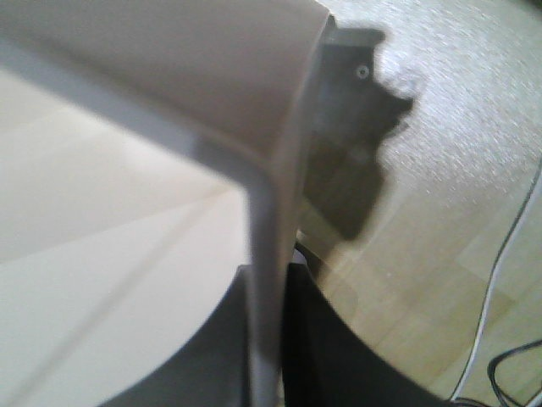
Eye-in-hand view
How far away does the point at [384, 59] sit from the point where this was shot?
About 59.9 cm.
Which is more close to camera, the point at [193, 369] or the point at [419, 50]?
The closer one is the point at [193, 369].
How far does the point at [193, 369] sit from the point at [398, 288]?
Around 70.5 cm.
From where the camera stands, is the point at [115, 12] or the point at [398, 288] closer?
The point at [115, 12] is the nearer one.
